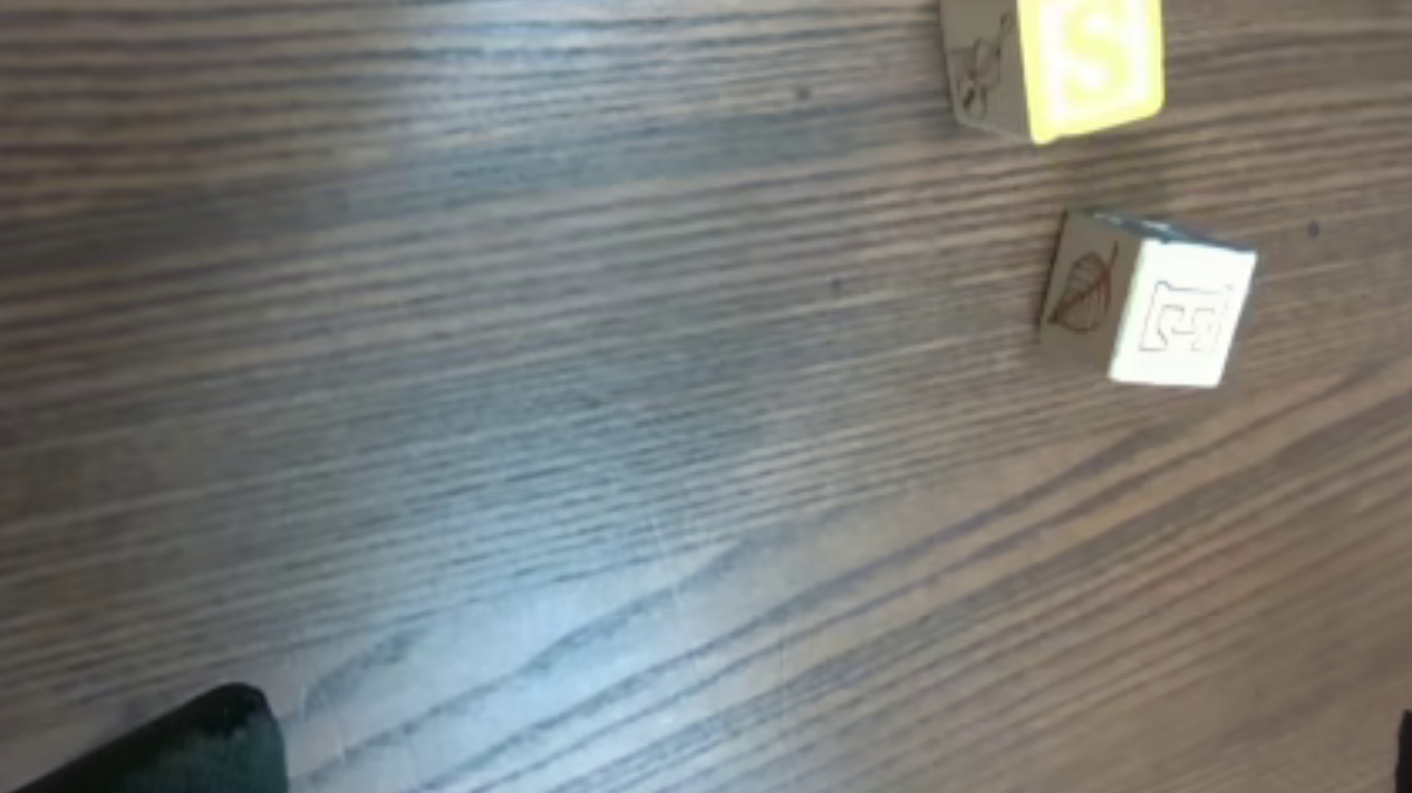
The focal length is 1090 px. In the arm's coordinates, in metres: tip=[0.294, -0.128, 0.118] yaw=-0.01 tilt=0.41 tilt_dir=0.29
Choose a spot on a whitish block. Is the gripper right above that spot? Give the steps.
Whitish block: pixel (1149, 282)
Going straight down, the gripper lands at: (569, 329)
Offset right in the image ≈ 0.111 m
Offset up in the image ≈ 0.006 m
Image right, in the arm's axes = (cos(yaw), sin(yaw)) = (cos(-0.01), sin(-0.01)) = (1.000, -0.010)
Image up, in the arm's axes = (-sin(yaw), cos(yaw)) = (0.010, 1.000)
Move = offset right × image right + offset up × image up = 0.111 × (1.000, -0.010) + 0.006 × (0.010, 1.000) = (0.111, 0.005) m
Target = tip + move = (0.294, -0.128) + (0.111, 0.005) = (0.405, -0.123) m
Length of the move = √(0.111² + 0.005²) = 0.111 m
Lined up (within 0.02 m)? 0.111 ≥ 0.02, so no
